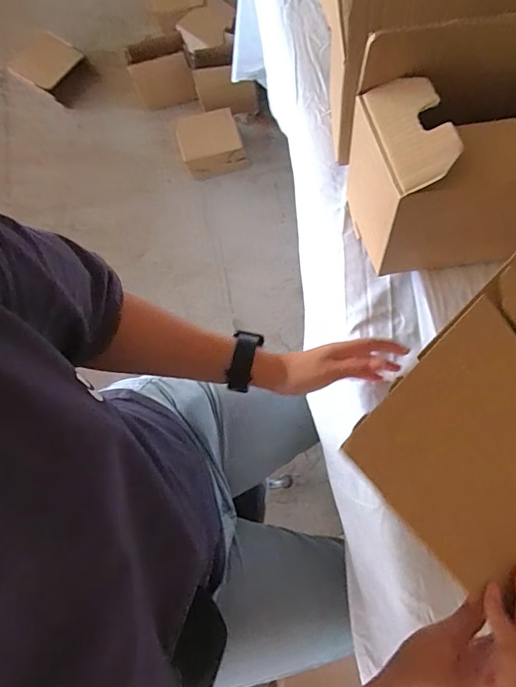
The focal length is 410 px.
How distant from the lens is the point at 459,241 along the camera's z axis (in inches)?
16.18

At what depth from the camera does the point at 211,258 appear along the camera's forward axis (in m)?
1.245

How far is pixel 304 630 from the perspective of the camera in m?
0.528

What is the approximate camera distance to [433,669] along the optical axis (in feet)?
0.971

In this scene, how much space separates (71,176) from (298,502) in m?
1.190

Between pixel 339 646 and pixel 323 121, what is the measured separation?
714 mm

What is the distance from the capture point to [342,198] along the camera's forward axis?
1.754 feet

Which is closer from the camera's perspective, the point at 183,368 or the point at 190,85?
the point at 183,368

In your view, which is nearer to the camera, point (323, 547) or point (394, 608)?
point (394, 608)

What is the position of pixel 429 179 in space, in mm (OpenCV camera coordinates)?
(152, -145, 331)

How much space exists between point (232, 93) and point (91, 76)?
1.521 feet

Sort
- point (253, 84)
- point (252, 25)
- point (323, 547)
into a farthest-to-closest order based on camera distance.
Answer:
point (253, 84) → point (252, 25) → point (323, 547)

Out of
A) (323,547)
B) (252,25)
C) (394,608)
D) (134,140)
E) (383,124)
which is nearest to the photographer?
(383,124)

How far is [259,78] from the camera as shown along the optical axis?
46.49 inches

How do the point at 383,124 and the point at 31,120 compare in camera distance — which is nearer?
the point at 383,124

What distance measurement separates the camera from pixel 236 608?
51.8cm

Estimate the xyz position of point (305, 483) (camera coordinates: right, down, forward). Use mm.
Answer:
(134, 347, 1046)

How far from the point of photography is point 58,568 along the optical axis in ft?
0.785

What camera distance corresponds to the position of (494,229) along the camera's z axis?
388mm

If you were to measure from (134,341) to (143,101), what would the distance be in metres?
1.224

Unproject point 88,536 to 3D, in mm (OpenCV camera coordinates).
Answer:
(-92, 108, 257)

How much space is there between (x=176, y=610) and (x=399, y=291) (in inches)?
15.75

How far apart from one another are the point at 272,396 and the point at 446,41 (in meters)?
0.460
